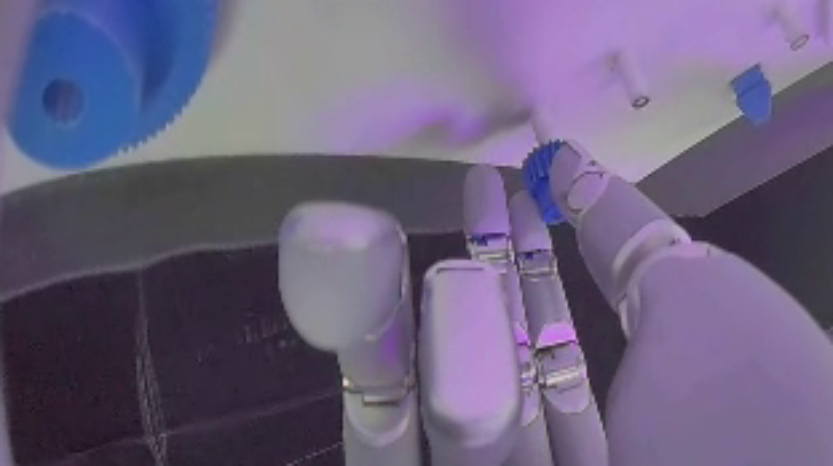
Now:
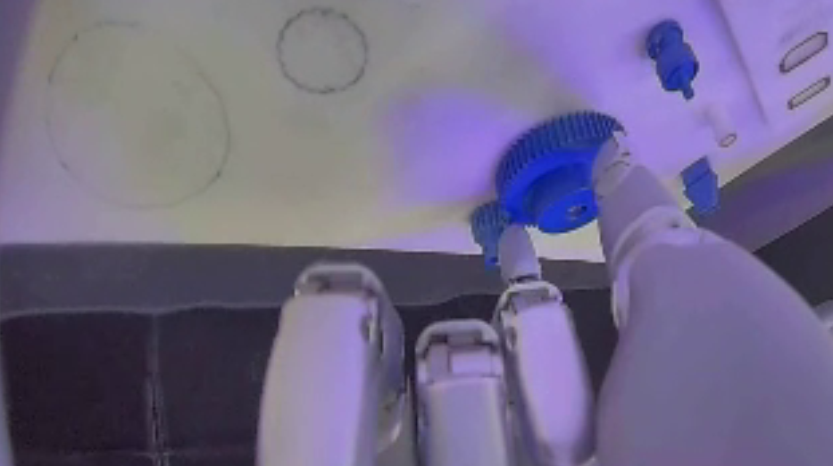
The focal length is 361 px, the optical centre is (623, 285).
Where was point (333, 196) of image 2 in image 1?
[359, 76]
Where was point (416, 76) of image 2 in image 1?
out of view
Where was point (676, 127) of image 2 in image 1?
[745, 23]
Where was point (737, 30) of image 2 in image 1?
out of view
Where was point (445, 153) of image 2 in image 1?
[507, 21]
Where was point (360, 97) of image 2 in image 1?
out of view
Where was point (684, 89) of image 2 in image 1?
out of view
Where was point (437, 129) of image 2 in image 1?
out of view
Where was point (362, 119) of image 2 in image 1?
out of view
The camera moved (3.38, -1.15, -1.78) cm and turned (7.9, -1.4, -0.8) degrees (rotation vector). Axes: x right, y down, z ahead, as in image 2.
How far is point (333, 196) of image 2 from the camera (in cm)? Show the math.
In image 1: (359, 76)
Lens distortion: too large to triangulate
Depth ≈ 10.8 cm
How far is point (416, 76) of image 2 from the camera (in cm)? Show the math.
In image 1: out of view, so can't triangulate
Depth ≈ 8.7 cm
